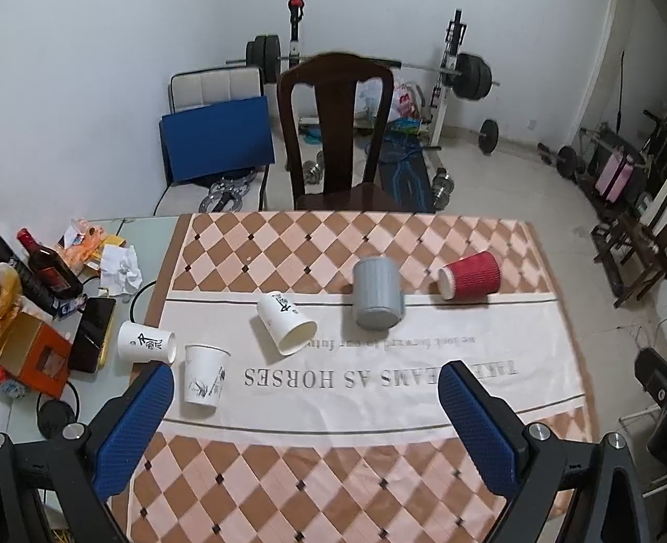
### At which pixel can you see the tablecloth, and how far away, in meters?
[354, 463], 0.41 m

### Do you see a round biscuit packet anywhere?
no

